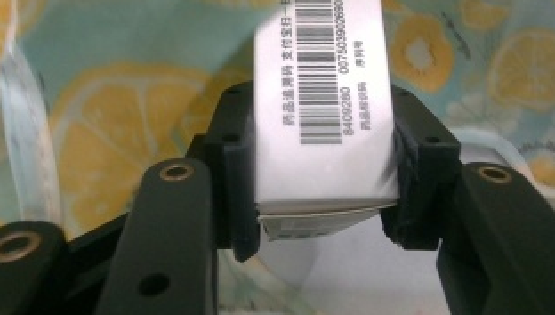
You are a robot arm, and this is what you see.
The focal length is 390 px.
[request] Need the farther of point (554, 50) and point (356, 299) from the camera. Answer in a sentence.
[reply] Ranking point (554, 50) and point (356, 299) by depth, the farther comes out as point (554, 50).
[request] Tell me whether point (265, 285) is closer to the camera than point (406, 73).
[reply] yes
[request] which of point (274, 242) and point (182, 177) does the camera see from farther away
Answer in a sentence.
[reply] From the camera's viewpoint, the farther of point (274, 242) and point (182, 177) is point (274, 242).
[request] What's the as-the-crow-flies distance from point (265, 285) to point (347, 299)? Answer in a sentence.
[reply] The real-world distance between point (265, 285) and point (347, 299) is approximately 3.8cm.
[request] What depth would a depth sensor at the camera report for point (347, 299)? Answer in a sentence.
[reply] Point (347, 299) sits 17.5cm from the camera.
